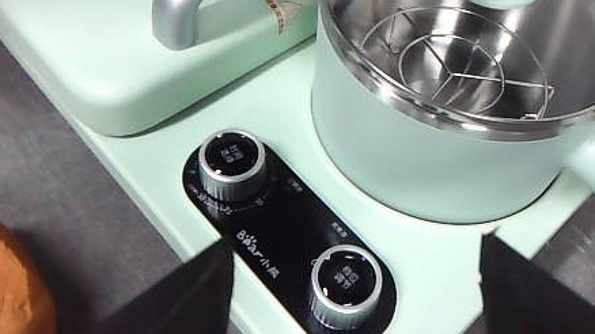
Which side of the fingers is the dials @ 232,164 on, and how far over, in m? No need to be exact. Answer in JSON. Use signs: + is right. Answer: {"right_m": -0.06}
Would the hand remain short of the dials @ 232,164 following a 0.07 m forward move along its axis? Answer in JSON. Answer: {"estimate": true}
